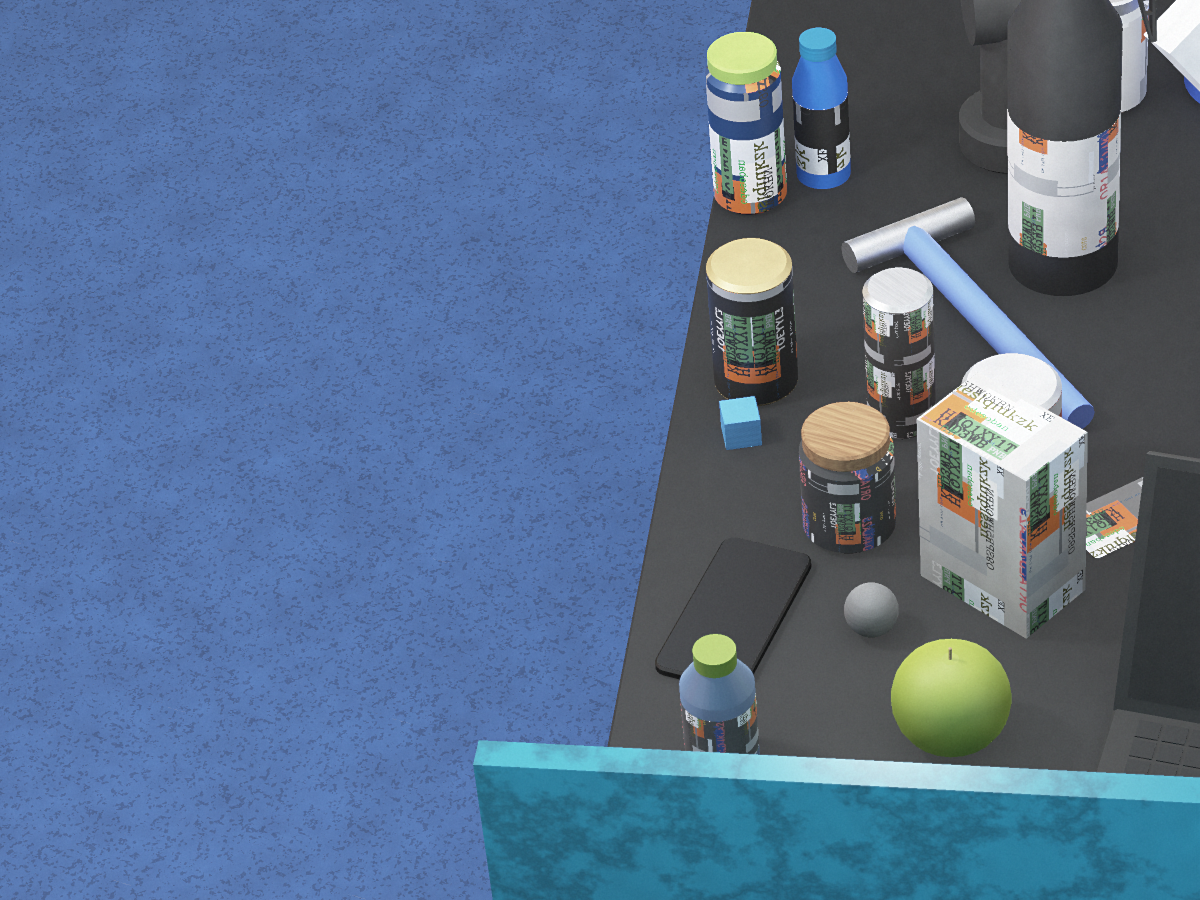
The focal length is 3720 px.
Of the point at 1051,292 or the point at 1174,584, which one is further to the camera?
the point at 1051,292

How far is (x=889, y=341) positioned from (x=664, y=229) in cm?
134.2

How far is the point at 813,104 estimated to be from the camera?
304.6cm

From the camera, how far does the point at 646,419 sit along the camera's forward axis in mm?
3883

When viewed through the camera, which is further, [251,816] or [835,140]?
[251,816]

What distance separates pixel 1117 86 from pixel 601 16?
1.631m

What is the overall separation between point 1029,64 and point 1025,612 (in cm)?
44.3

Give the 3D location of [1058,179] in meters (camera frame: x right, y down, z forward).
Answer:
(0.358, -0.211, 2.898)

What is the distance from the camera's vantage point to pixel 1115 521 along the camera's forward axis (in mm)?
2776

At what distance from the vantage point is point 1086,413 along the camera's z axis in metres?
2.847

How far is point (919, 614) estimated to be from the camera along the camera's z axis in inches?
107.08

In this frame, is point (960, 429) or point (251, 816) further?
point (251, 816)

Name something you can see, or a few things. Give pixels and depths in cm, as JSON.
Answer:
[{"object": "box", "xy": [1002, 503], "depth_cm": 262.4}, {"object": "ball", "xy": [871, 610], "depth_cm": 267.9}]

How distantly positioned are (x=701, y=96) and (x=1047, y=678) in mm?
1744

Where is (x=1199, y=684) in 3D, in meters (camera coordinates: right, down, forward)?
(0.419, 0.164, 2.595)

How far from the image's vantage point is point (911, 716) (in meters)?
2.574

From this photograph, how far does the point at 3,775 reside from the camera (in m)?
3.570

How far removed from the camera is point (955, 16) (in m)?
3.271
